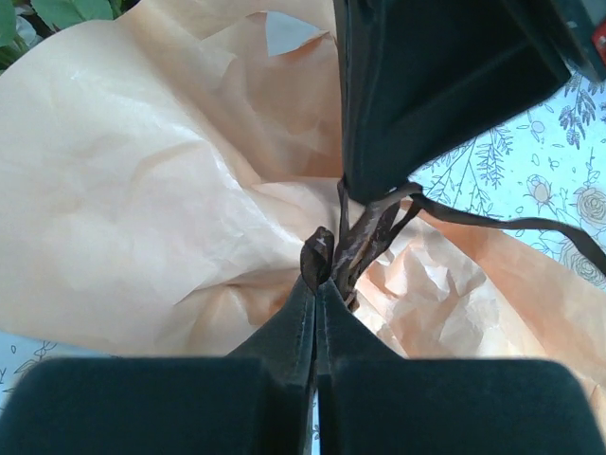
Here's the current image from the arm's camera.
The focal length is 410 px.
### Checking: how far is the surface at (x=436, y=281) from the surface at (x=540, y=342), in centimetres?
roughly 6.6 centimetres

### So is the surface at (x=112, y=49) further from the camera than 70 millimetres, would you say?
yes

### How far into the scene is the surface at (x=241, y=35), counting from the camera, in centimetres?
roughly 20.1 centimetres

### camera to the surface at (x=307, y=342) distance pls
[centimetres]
roughly 8.7 centimetres

